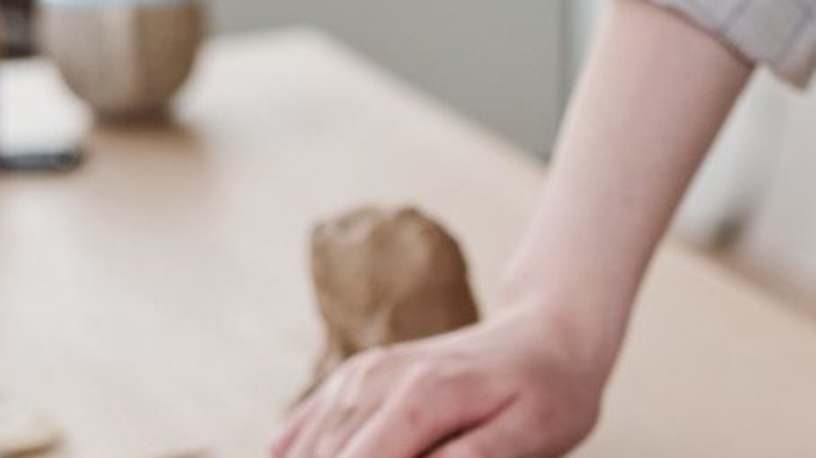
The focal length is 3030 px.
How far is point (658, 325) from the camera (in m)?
1.42
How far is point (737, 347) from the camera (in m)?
1.40
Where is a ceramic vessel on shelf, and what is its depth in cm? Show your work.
Location: (121, 27)
Edges: (36, 13), (200, 42)
Size in pixels = sqrt((200 - 36)**2 + (42 - 13)**2) = 167 px
Physical size ~ 9.4 cm
Distance from the camera = focal length * physical size / size in pixels = 3030 * 9.4 / 167 = 170.6 cm
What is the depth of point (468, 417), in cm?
113.1
